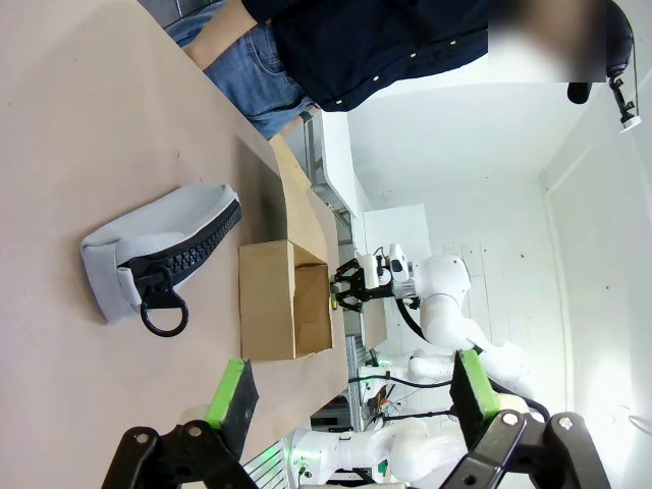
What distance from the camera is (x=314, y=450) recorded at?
936mm

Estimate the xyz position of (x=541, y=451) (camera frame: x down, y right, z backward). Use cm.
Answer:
(5.8, 6.2, -8.2)

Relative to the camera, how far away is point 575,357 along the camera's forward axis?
9.196 feet

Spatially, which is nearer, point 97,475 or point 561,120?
point 97,475

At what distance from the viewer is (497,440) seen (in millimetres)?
82

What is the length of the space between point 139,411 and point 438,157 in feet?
9.829

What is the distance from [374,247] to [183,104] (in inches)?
82.09

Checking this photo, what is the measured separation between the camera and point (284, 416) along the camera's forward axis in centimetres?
64.7

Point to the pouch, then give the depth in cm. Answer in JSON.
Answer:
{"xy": [163, 256], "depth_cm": 28.1}

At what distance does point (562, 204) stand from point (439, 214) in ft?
3.940

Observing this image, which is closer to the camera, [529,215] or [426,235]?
[426,235]

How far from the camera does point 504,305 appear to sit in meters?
3.171

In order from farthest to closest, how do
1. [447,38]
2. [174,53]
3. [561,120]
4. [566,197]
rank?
[566,197]
[561,120]
[447,38]
[174,53]

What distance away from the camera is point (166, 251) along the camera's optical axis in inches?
11.10

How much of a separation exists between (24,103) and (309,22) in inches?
20.78

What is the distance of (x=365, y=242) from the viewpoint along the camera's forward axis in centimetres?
242.9

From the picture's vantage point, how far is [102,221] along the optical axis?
0.306 metres

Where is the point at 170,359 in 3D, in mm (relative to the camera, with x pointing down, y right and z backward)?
(123, -176, -379)
